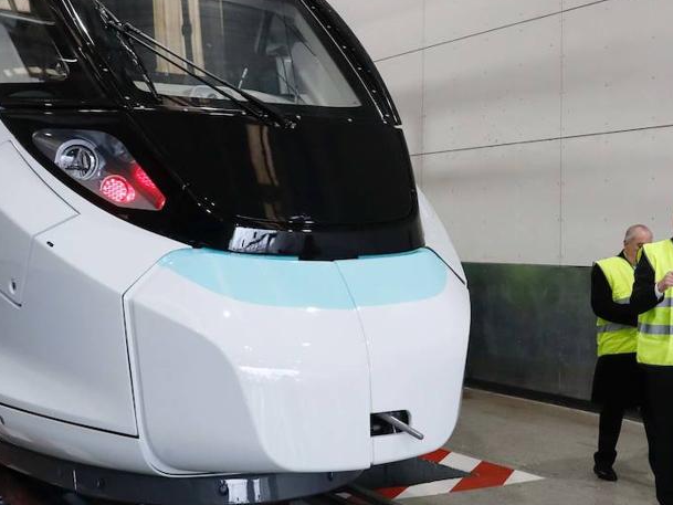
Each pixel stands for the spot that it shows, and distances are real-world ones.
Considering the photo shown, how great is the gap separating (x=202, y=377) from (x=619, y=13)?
5.42 m

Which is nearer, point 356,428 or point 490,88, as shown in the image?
point 356,428

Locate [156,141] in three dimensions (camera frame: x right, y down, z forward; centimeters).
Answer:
(-66, -41, 376)

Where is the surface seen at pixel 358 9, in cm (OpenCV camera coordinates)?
(24, -268, 1107)

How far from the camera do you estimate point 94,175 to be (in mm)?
3728

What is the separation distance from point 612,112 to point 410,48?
3.04 meters

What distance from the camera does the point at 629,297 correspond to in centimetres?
517

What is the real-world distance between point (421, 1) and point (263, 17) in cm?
552

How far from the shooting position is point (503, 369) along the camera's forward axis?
8881mm

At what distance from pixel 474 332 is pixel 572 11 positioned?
10.00 feet

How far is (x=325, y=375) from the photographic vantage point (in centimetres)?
342

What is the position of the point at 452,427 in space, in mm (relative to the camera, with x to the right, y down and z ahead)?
(438, 653, 3818)

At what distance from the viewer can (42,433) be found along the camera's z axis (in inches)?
148

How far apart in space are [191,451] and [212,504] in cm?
23

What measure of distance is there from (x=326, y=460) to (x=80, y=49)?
188 cm

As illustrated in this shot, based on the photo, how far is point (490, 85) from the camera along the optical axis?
9032 millimetres

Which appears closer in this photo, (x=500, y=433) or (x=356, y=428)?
(x=356, y=428)

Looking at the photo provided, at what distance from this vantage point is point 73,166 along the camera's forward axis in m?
3.75

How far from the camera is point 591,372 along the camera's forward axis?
783cm

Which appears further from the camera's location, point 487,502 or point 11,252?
point 487,502

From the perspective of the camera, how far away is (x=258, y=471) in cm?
347

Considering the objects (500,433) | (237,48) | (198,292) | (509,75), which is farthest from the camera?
(509,75)

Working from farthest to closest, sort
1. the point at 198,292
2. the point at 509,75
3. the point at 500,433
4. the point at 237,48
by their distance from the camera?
1. the point at 509,75
2. the point at 500,433
3. the point at 237,48
4. the point at 198,292
